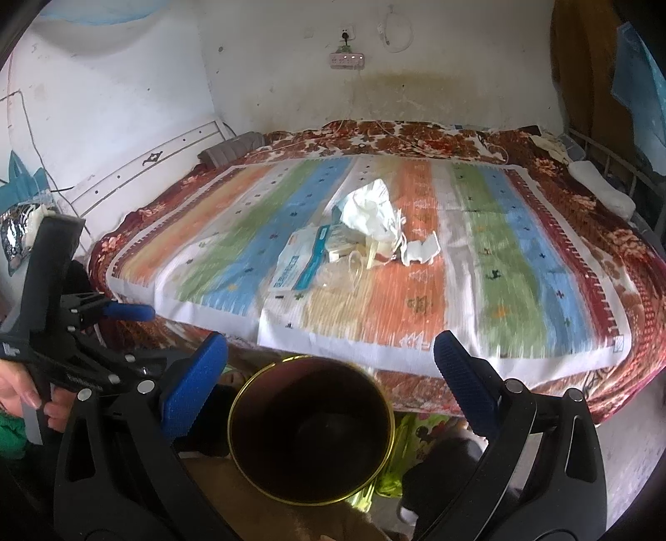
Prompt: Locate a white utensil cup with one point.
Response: White utensil cup not found.

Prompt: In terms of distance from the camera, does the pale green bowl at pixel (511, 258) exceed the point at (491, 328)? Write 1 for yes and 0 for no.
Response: Not in this picture.

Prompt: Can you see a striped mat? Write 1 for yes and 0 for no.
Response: 1

